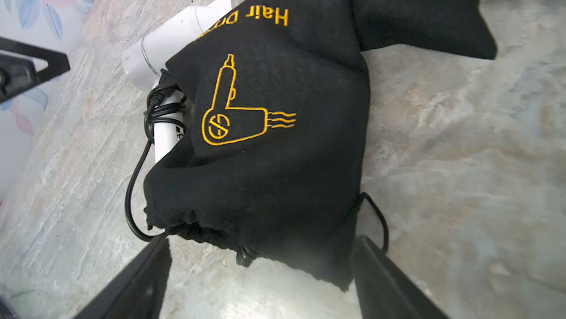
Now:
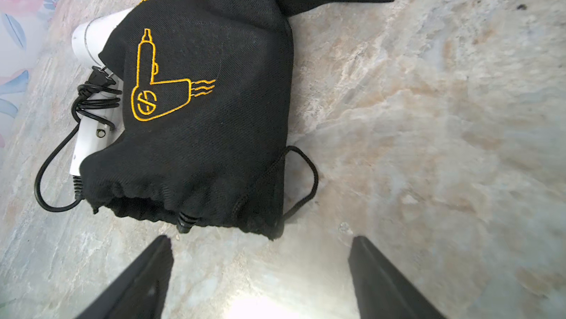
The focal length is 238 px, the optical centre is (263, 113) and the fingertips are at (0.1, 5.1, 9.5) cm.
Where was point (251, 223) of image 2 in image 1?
[322, 269]
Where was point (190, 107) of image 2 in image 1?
[265, 138]
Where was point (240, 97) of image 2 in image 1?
[322, 136]
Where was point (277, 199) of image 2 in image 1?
[350, 247]
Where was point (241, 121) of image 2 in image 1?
[321, 161]
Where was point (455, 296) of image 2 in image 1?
out of view
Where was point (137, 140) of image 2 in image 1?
[209, 166]
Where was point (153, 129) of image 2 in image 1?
[224, 154]
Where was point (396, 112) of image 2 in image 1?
[483, 172]
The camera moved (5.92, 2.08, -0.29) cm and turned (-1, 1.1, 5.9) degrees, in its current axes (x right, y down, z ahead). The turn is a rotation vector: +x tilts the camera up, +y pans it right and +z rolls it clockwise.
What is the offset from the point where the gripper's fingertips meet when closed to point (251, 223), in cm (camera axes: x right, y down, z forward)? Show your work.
In image 1: (322, 269)
Lens distortion: small
Without the rotation = (322, 269) rotated by (1, -1.1, -5.9) degrees = (332, 256)
Parallax in x = 332 - 251 = 81 px
Pixels from centre = 332 - 263 = 69 px
Depth = (focal length * move right - pixels from centre * move ahead) / parallax = (238 * 5.92 - 69 * (-0.29)) / 81 = (1408.96 - (-20.01)) / 81 = 1428.97 / 81 = 17.6 cm
Right of the camera ~ -0.9 cm
Down from the camera ~ 7.7 cm
Offset = (right, down, depth) - fingertips = (-0.9, 7.7, 17.6) - (0.1, 5.1, 9.5) = (-1.0, 2.6, 8.1) cm
If I closed now, would that point be between the fingertips? no
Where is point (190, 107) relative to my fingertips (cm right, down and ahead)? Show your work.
In image 1: (265, 138)
Lens distortion: small
Without the rotation = (265, 138) rotated by (1, -1.1, -5.9) degrees = (263, 134)
Parallax in x = 263 - 190 = 73 px
Pixels from centre = 263 - 263 = 0 px
Depth = (focal length * move right - pixels from centre * move ahead) / parallax = (238 * 5.92 - 0 * (-0.29)) / 73 = (1408.96 - 0) / 73 = 1408.96 / 73 = 19.3 cm
Right of the camera = (x - centre x) * depth / focal length = (190 - 263) * 19.3 / 238 = -5.9 cm
Down from the camera = (y - centre y) * depth / focal length = (107 - 113) * 19.3 / 238 = -0.5 cm
Offset = (right, down, depth) - fingertips = (-5.9, -0.5, 19.3) - (0.1, 5.1, 9.5) = (-6.0, -5.6, 9.8) cm
If I closed now, would that point be between the fingertips? no
